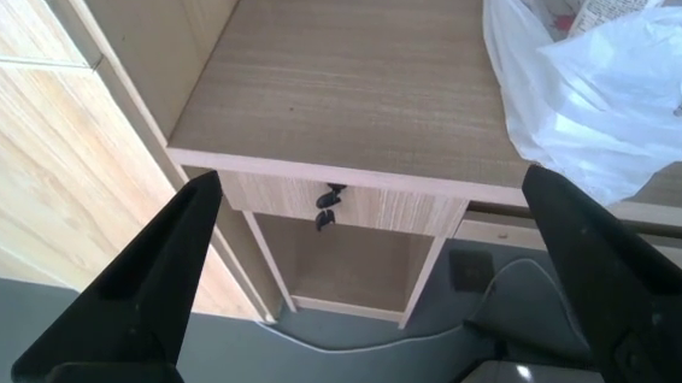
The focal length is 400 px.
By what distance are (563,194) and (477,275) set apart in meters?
0.970

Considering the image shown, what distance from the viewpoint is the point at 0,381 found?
0.899m

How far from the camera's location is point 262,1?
0.513m

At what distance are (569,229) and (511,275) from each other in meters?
1.000

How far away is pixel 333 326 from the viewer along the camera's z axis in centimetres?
95.0

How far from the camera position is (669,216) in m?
0.355

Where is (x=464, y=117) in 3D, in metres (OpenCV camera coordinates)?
(0.123, -0.074, 0.403)

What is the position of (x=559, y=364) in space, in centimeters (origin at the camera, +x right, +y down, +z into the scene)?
(49.2, 39.0, 89.7)

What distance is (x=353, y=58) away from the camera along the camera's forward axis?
45.3 cm

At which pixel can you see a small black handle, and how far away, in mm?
(329, 201), 406 mm

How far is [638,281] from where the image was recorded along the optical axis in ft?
0.272

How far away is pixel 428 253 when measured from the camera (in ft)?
1.874

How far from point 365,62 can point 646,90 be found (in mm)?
263

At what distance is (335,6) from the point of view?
509 millimetres

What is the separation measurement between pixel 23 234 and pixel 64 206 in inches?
7.44

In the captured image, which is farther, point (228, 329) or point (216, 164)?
point (228, 329)

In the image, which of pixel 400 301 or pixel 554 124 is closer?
pixel 554 124

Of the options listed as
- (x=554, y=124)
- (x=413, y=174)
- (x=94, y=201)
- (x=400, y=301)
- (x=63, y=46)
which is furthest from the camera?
(x=400, y=301)
